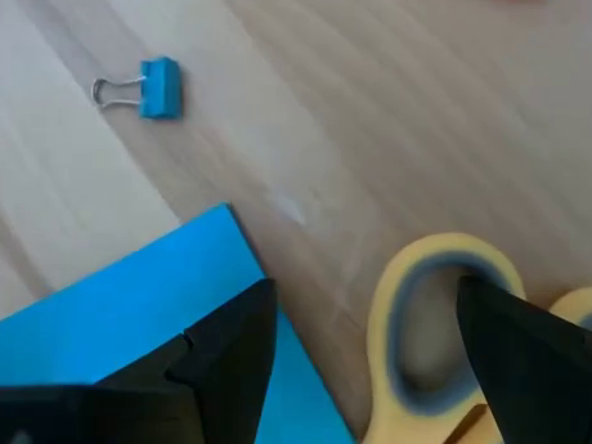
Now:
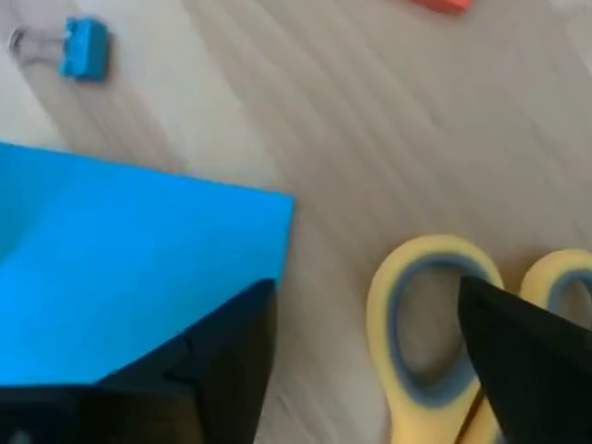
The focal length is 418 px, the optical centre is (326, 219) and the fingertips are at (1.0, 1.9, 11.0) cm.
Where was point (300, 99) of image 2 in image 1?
[373, 108]
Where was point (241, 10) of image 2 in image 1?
[305, 27]
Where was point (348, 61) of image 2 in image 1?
[421, 62]
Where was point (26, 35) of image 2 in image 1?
[106, 82]
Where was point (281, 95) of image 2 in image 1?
[353, 106]
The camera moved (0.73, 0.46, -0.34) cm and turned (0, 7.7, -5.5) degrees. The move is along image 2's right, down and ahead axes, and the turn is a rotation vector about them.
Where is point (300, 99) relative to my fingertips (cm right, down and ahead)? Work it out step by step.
Same point in image 1: (373, 108)
Lens distortion: small
With the camera's turn undone = (373, 108) rotated by (0, -7.7, 5.5) degrees = (327, 111)
Disparity in x = 327 - 300 = 27 px
Pixels from centre = 327 - 326 = 1 px
Depth = (focal length * move right - pixels from centre * move ahead) / disparity = (418 * 0.73 - 1 * (-0.34)) / 27 = (305.14 - (-0.34)) / 27 = 305.48 / 27 = 11.3 cm
Right of the camera = (x - centre x) * depth / focal length = (300 - 326) * 11.3 / 418 = -0.7 cm
Down from the camera = (y - centre y) * depth / focal length = (99 - 219) * 11.3 / 418 = -3.2 cm
Offset = (right, down, depth) - fingertips = (-0.7, -3.2, 11.3) - (1.0, 1.9, 11.0) = (-1.7, -5.1, 0.3) cm
Between the fingers? no
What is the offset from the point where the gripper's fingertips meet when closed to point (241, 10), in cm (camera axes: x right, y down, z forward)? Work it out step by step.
Same point in image 1: (305, 27)
Lens distortion: small
With the camera's turn undone = (305, 27) rotated by (0, -7.7, 5.5) degrees = (267, 21)
Disparity in x = 267 - 241 = 26 px
Pixels from centre = 267 - 326 = -59 px
Depth = (focal length * move right - pixels from centre * move ahead) / disparity = (418 * 0.73 - (-59) * (-0.34)) / 26 = (305.14 - 20.06) / 26 = 285.08 / 26 = 11.0 cm
Right of the camera = (x - centre x) * depth / focal length = (241 - 326) * 11.0 / 418 = -2.2 cm
Down from the camera = (y - centre y) * depth / focal length = (10 - 219) * 11.0 / 418 = -5.5 cm
Offset = (right, down, depth) - fingertips = (-2.2, -5.5, 11.0) - (1.0, 1.9, 11.0) = (-3.2, -7.4, 0.0) cm
Between the fingers? no
